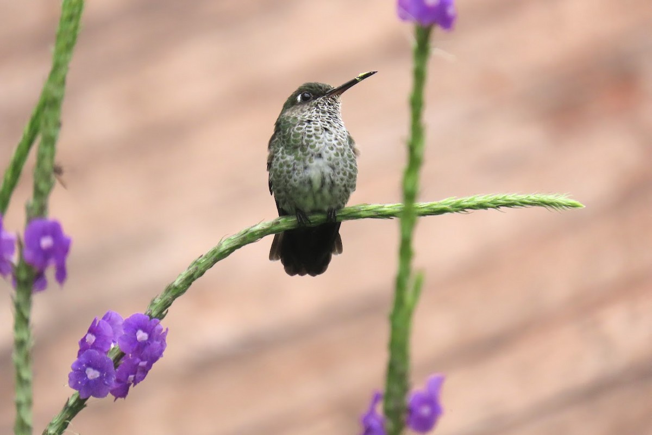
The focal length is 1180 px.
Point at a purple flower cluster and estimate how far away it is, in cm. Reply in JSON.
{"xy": [129, 342], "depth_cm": 40.1}
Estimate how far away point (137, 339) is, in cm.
40.0
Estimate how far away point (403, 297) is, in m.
0.347
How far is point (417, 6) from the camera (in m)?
0.346
